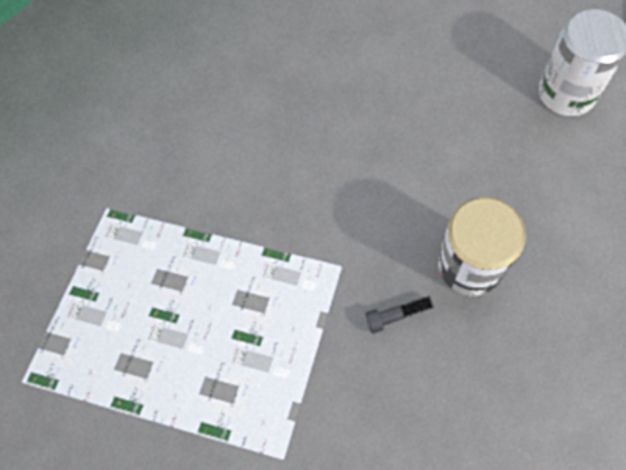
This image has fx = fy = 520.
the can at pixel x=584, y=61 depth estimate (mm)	528
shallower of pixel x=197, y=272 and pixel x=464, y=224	pixel x=464, y=224
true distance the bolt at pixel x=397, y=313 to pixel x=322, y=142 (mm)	241
